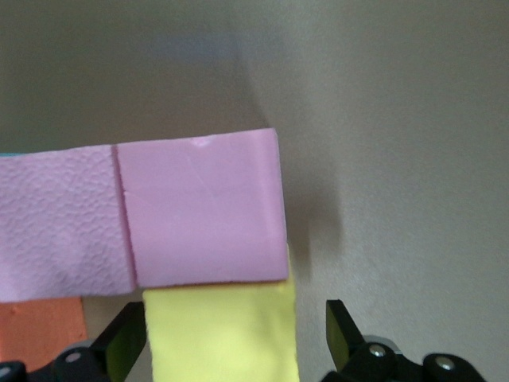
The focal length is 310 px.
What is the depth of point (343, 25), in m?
0.165
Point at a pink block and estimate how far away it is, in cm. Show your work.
Position in the image: (203, 196)
Endpoints: (128, 218), (282, 203)
Apparent size = sqrt((282 - 128)**2 + (218 - 203)**2) = 155 px
True size ~ 6.1 cm
Distance = focal length * true size / apparent size = 310 * 6.1 / 155 = 12.2 cm
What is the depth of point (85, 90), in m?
0.178
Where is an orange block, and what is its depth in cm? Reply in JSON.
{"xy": [37, 328], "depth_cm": 16.1}
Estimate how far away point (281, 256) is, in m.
0.121
